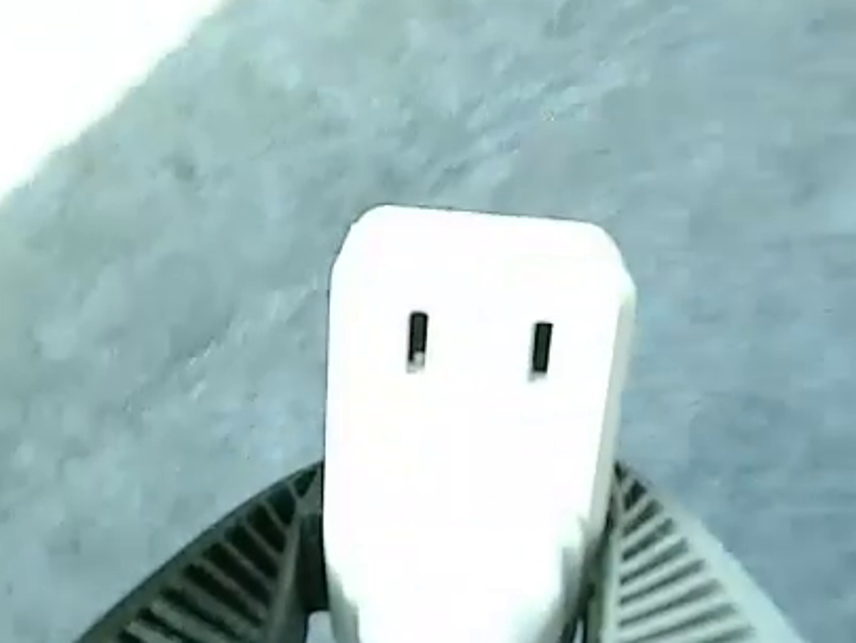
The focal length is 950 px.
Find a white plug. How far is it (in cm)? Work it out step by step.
Location: (482, 326)
Edge pixels: (324, 531), (596, 540)
Span in pixels = sqrt((596 - 324)^2 + (540 - 531)^2) = 272 px
Real span ≈ 3.2 cm
Depth = focal length * real span / span in pixels = 950 * 3.2 / 272 = 11.2 cm
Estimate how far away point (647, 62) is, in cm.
20.9
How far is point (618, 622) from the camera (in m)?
0.096
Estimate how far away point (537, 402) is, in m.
0.106
